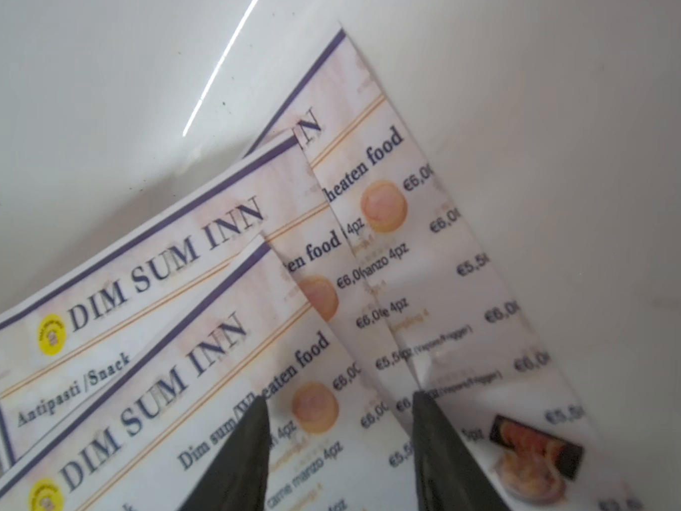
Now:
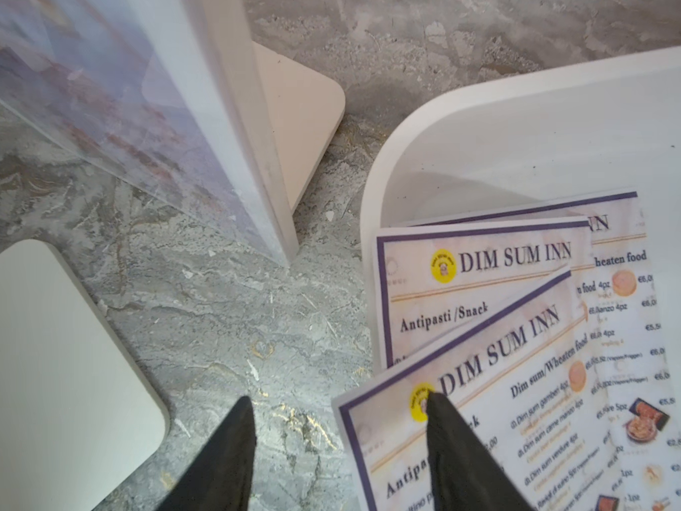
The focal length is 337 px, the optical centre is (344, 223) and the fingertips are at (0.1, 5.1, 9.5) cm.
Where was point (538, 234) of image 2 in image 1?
[187, 220]
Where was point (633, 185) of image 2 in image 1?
[338, 22]
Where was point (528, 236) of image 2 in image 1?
[170, 232]
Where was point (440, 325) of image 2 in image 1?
[67, 402]
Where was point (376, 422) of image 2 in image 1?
out of view
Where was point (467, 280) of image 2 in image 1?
[87, 337]
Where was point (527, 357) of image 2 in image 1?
[194, 407]
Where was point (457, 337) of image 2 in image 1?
[82, 412]
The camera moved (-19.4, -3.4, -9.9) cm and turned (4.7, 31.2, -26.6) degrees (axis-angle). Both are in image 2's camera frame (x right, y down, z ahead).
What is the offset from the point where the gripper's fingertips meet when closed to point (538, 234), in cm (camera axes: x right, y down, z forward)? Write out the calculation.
Same point in image 1: (187, 220)
Lens distortion: small
Without the rotation = (187, 220) rotated by (-4.7, -31.2, 26.6) degrees = (-117, 84)
Disparity in x = -117 − 538 = -655 px
Pixels from centre = -117 − 344 = -461 px
Depth = (focal length × move right − pixels from centre × move ahead) / disparity = (337 × (-19.4) − (-461) × (-9.9)) / (-655) = (-6537.8 − 4563.9) / (-655) = -11101.7 / (-655) = 16.9 cm
Right of the camera = (x − centre x) × depth / focal length = (538 − 344) × 16.9 / 337 = 9.7 cm
Down from the camera = (y − centre y) × depth / focal length = (234 − 223) × 16.9 / 337 = 0.6 cm
Offset = (right, down, depth) − fingertips = (9.7, 0.6, 16.9) − (0.1, 5.1, 9.5) = (9.6, -4.5, 7.4) cm
Between the fingers? no
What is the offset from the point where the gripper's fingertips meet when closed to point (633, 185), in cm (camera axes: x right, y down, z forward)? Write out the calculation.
Same point in image 1: (338, 22)
Lens distortion: small
Without the rotation = (338, 22) rotated by (-4.7, -31.2, 26.6) degrees = (243, 18)
Disparity in x = 243 − 633 = -390 px
Pixels from centre = 243 − 344 = -101 px
Depth = (focal length × move right − pixels from centre × move ahead) / disparity = (337 × (-19.4) − (-101) × (-9.9)) / (-390) = (-6537.8 − 999.9) / (-390) = -7537.7 / (-390) = 19.3 cm
Right of the camera ≈ 16.7 cm
Down from the camera ≈ -2.0 cm
Offset = (right, down, depth) − fingertips = (16.7, -2.0, 19.3) − (0.1, 5.1, 9.5) = (16.6, -7.1, 9.8) cm
Between the fingers? no
